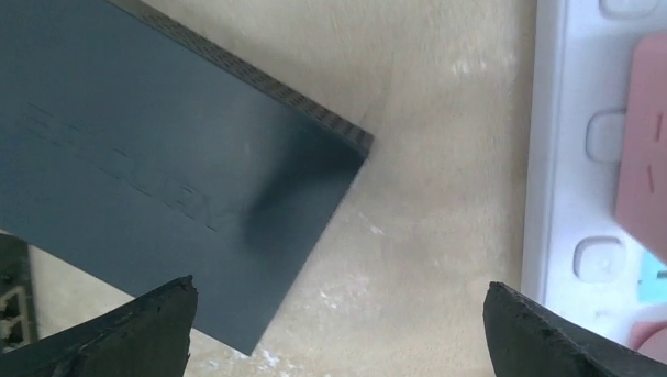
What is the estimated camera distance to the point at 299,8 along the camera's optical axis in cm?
17.1

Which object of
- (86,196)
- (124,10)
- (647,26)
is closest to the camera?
(647,26)

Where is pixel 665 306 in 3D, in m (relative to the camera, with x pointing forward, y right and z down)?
(0.153, 0.115, 0.041)

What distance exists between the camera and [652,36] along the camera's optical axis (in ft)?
0.404

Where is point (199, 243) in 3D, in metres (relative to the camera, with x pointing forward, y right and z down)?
(0.178, -0.049, 0.021)

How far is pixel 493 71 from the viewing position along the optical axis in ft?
0.547

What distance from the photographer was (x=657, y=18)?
128mm

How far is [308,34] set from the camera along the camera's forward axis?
0.173 meters

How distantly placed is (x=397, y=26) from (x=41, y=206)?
14.7 centimetres

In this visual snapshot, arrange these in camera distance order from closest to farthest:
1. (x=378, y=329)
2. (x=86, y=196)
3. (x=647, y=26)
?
(x=647, y=26), (x=86, y=196), (x=378, y=329)

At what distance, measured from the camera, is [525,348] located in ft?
0.347

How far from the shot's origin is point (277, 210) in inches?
6.64

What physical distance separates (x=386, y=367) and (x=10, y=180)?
17.0cm

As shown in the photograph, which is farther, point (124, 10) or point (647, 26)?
point (124, 10)

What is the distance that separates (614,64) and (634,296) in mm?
79

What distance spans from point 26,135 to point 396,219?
5.42 inches

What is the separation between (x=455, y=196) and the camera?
18.3 cm

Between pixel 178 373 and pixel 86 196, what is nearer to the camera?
pixel 178 373

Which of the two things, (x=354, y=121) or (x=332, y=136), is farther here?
(x=354, y=121)

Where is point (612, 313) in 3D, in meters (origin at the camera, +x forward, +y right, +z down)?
(0.156, 0.098, 0.044)

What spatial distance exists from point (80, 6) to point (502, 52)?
0.140m

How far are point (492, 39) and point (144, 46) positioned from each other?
117 millimetres

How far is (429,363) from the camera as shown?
209 millimetres
